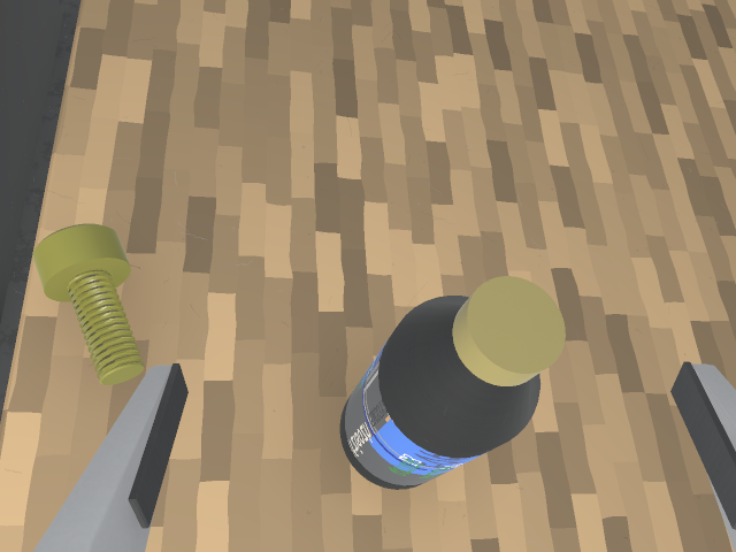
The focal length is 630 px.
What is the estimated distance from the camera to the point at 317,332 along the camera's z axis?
12.70 inches

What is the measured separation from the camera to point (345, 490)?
29.2cm

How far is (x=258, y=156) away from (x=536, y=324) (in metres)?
0.225

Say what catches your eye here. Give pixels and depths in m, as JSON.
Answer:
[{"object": "bottle", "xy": [452, 383], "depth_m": 0.195}, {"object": "bolt", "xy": [90, 285], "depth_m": 0.281}]

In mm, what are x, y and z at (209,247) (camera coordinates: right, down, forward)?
(-83, -15, 331)

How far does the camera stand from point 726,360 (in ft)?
1.200

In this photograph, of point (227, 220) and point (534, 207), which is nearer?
point (227, 220)

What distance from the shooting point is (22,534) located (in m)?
0.259

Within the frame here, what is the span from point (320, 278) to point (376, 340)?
4.5 cm

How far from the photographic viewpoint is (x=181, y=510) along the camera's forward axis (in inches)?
10.82

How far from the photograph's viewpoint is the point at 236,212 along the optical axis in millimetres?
343

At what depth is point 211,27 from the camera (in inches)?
15.56

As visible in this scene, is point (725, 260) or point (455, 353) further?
point (725, 260)

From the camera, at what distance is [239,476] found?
0.285 meters

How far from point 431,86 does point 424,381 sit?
26.3 cm

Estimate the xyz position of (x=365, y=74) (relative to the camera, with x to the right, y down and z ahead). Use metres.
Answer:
(-0.002, -0.129, 0.404)

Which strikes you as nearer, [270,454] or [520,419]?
[520,419]

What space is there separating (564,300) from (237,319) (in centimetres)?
18.3
